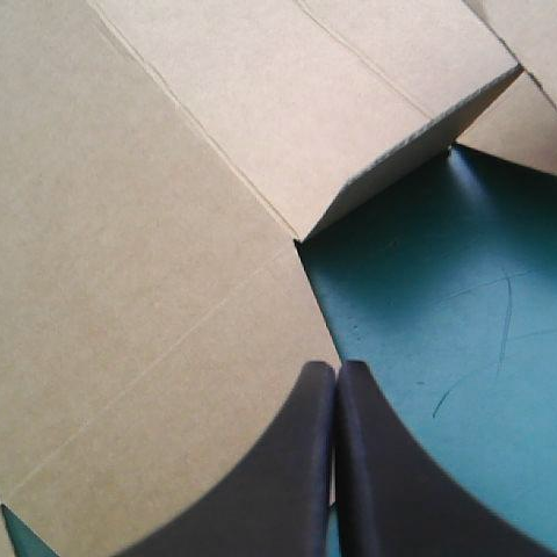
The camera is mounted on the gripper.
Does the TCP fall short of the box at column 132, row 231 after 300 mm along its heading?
No
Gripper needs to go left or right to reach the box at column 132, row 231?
Left
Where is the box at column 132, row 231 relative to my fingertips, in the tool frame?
Left: 104 mm, down: 23 mm, forward: 182 mm
